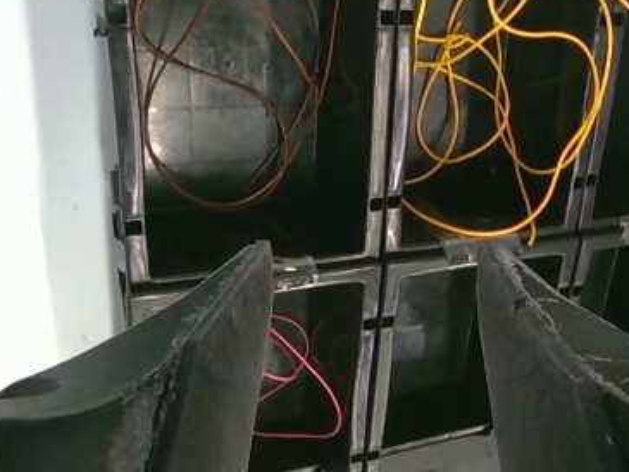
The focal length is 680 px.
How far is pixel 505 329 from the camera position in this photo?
11.7cm

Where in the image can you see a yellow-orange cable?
[504,83]

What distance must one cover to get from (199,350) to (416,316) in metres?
0.375

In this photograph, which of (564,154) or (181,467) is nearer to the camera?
(181,467)

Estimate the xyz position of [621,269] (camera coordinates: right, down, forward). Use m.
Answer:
(0.232, 0.026, 0.492)

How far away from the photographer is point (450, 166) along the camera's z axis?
0.416 meters

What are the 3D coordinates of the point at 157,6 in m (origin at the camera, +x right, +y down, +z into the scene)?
(-0.077, -0.113, 0.331)

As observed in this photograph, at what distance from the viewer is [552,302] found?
105 millimetres

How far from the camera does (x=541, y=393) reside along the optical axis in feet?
0.303

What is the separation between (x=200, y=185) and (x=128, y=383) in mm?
302

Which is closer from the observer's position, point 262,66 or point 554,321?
point 554,321

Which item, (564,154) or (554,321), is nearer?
(554,321)

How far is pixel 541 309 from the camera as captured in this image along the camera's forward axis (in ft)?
0.333

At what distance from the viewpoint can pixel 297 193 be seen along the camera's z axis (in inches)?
15.45

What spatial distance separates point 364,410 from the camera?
1.234 ft

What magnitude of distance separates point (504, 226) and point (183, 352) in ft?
0.976

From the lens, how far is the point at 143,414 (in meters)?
0.075

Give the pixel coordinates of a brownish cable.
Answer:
(228, 66)

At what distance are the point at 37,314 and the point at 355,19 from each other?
9.13 inches
